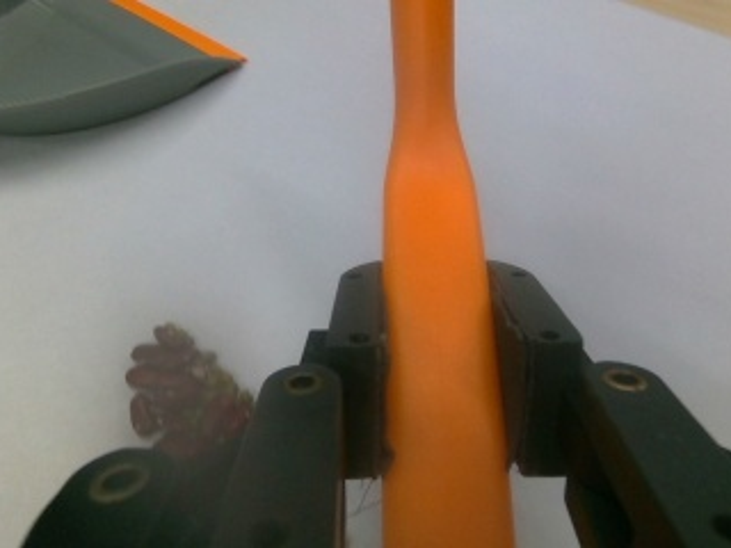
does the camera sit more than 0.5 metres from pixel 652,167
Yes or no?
No.
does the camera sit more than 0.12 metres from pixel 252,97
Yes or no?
Yes.
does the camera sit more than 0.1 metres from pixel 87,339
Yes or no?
Yes.
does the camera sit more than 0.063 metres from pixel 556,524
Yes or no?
Yes.
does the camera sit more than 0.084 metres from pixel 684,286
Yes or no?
Yes.
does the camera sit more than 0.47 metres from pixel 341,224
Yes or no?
No.
